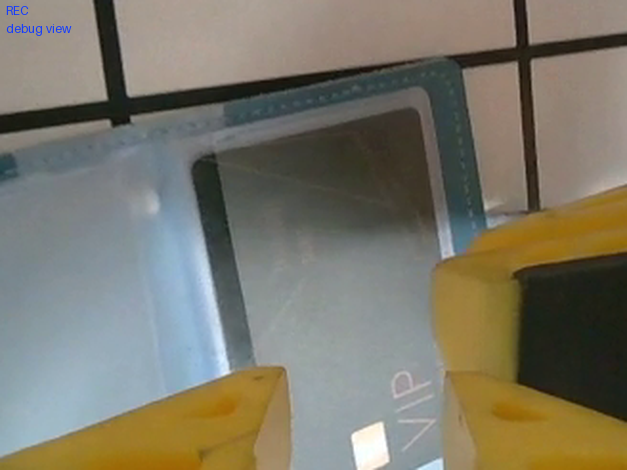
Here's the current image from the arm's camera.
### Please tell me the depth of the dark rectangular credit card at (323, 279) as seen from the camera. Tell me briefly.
Looks like 6.6 inches.

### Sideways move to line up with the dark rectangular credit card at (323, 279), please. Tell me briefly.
Close to 0.3 inches to the left.

